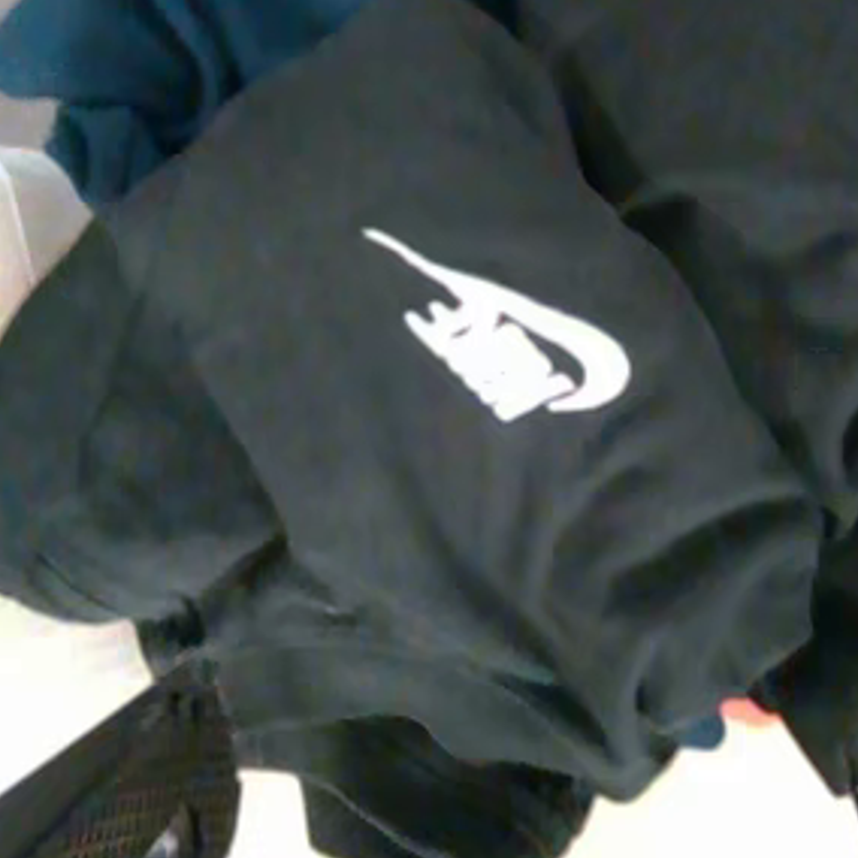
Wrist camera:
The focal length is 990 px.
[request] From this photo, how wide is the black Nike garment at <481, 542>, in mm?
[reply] It's about 149 millimeters across.
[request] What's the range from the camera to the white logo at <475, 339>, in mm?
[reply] Somewhere near 173 millimeters.
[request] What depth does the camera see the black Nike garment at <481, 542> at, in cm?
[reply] The black Nike garment at <481, 542> sits about 17.8 centimeters away.
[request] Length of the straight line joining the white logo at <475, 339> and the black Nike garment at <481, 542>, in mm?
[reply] Straight line: 37 millimeters.
